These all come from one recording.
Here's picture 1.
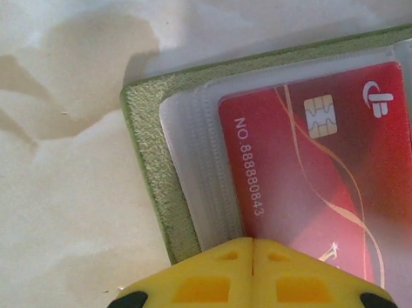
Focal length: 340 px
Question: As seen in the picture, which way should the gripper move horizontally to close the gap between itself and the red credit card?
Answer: right

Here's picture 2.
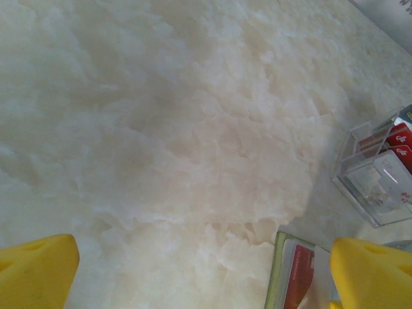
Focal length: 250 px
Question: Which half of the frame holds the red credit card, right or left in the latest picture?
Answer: right

